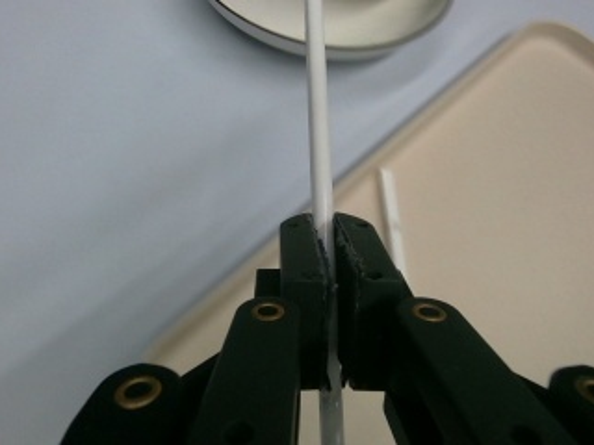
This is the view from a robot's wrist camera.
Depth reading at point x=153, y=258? 197 mm
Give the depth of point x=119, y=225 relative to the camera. 201 mm
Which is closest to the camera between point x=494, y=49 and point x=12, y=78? point x=12, y=78
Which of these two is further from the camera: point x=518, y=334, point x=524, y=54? point x=524, y=54
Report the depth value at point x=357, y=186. 227 mm
